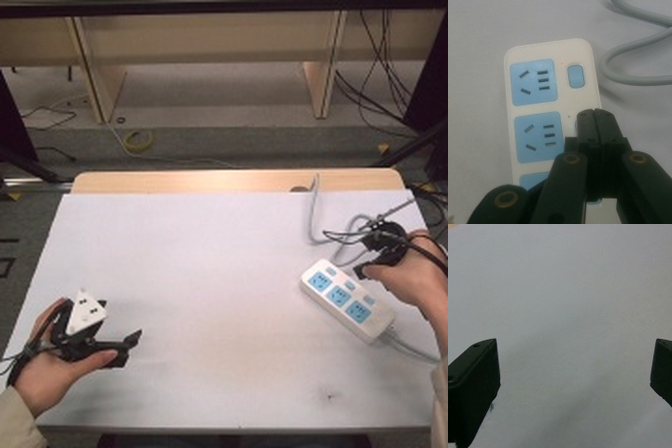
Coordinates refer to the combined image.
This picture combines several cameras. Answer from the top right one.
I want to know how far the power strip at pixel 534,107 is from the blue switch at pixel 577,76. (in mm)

40mm

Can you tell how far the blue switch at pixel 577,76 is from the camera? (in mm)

155mm

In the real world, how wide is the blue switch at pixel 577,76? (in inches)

0.5in

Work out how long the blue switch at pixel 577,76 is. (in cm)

1.8cm

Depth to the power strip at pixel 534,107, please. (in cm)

15.0cm

